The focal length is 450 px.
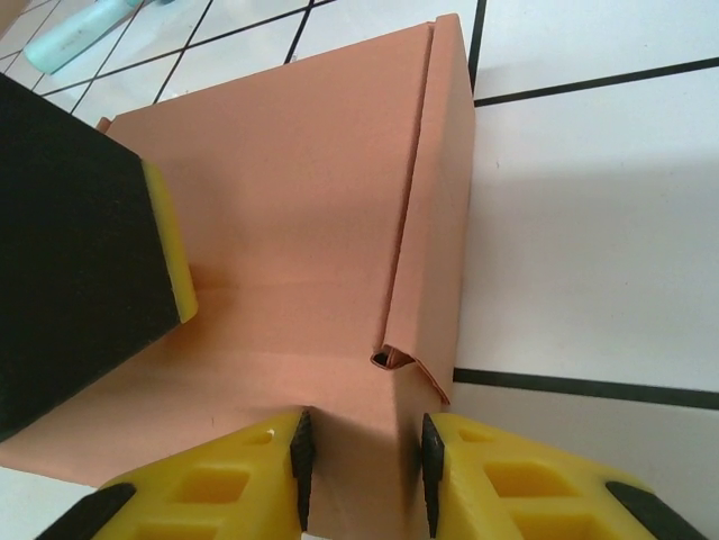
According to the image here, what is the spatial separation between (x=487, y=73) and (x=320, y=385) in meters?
0.135

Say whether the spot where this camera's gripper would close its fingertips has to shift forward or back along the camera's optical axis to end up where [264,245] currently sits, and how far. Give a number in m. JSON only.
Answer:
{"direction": "forward", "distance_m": 0.023}

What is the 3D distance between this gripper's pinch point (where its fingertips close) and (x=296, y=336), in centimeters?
2.7

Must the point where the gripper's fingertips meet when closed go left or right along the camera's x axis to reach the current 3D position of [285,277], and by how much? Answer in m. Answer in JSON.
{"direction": "left", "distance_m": 0.020}

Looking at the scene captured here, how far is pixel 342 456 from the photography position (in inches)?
3.51

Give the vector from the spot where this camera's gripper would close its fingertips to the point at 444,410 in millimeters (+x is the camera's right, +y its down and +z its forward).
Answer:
(20, 0, 20)

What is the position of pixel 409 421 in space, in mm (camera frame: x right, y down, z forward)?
(10, 30, 90)

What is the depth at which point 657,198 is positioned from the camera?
117mm

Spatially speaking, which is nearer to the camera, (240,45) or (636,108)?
(636,108)

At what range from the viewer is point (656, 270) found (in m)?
0.109

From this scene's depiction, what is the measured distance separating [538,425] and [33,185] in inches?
4.39

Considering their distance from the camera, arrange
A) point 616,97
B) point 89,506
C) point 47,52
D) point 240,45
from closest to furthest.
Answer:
point 89,506 → point 616,97 → point 240,45 → point 47,52

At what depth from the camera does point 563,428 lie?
102mm

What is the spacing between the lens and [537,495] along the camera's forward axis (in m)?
0.071

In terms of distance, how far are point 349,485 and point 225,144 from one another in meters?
0.109

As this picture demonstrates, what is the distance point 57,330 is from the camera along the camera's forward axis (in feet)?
0.217

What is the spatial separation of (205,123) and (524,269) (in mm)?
116

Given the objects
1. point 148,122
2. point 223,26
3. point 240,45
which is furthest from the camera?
point 223,26

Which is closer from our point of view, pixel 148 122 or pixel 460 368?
pixel 460 368

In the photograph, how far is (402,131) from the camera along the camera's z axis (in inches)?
4.52

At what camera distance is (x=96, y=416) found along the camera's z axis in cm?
11.8

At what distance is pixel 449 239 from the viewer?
116 millimetres

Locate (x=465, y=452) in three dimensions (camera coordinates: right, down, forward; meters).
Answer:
(0.017, 0.029, 0.072)

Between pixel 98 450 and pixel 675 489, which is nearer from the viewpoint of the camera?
pixel 675 489

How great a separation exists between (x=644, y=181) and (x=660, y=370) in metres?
0.053

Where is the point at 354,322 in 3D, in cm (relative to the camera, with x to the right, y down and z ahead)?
(-0.1, 1.0, 9.5)

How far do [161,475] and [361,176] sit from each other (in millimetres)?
79
